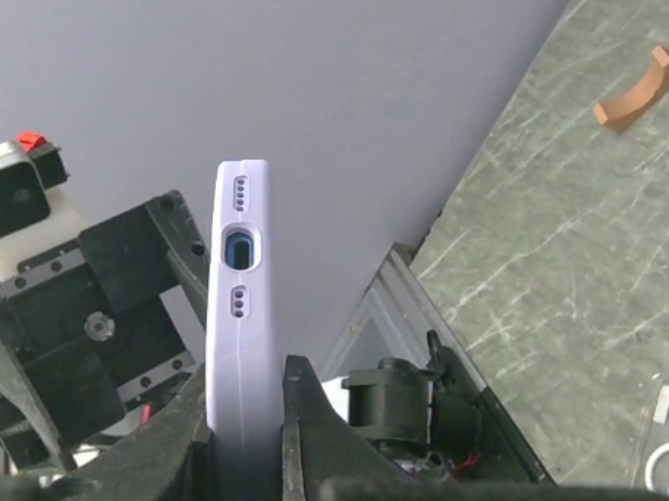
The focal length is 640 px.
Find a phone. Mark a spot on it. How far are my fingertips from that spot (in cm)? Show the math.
Where the fingertips would meet: at (261, 362), depth ≈ 14.9 cm
Phone: at (241, 347), depth ≈ 10.3 cm
Ahead = object depth − fingertip depth = 10.3 − 14.9 = -4.6 cm
Right of the fingertips ≈ -0.1 cm
Down from the fingertips ≈ -0.8 cm
Total distance = √(ahead² + right² + down²) = √((-4.6)² + (-0.1)² + (-0.8)²) = 4.7 cm
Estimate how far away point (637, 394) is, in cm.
51.2
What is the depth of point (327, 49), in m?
0.707
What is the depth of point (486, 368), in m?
0.675
